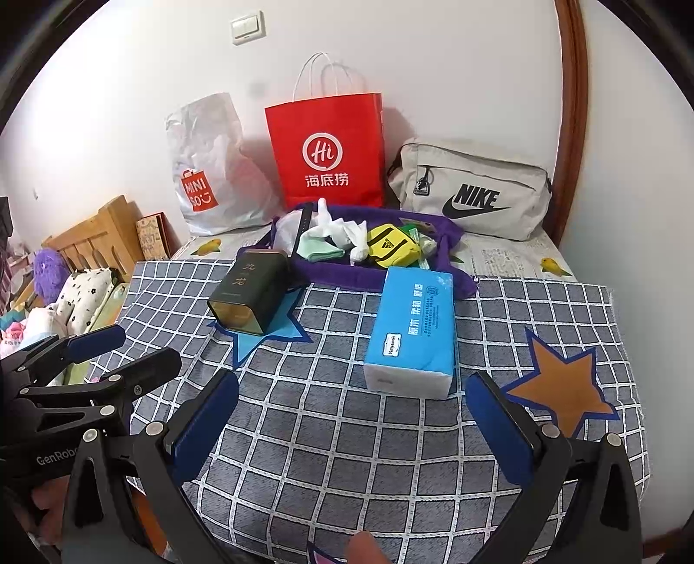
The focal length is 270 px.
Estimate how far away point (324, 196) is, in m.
0.564
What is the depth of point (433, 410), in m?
0.255
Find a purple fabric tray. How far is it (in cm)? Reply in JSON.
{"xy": [333, 273], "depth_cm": 39.9}
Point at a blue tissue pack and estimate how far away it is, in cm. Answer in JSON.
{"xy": [410, 359], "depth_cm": 24.5}
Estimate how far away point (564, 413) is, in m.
0.216
